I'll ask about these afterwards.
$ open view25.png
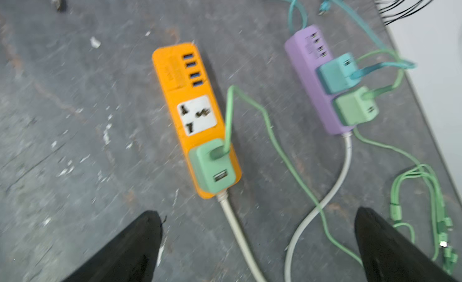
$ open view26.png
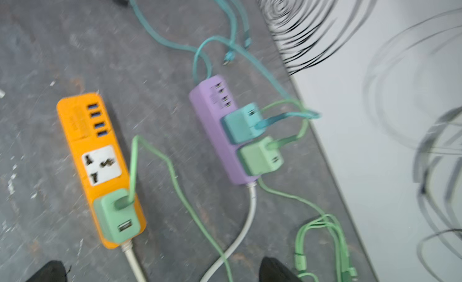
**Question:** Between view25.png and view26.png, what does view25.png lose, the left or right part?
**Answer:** right

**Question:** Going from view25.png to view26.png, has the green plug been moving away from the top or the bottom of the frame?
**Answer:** the top

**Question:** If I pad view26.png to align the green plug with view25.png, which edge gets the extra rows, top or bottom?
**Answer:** bottom

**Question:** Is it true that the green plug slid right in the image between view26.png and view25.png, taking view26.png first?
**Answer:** yes

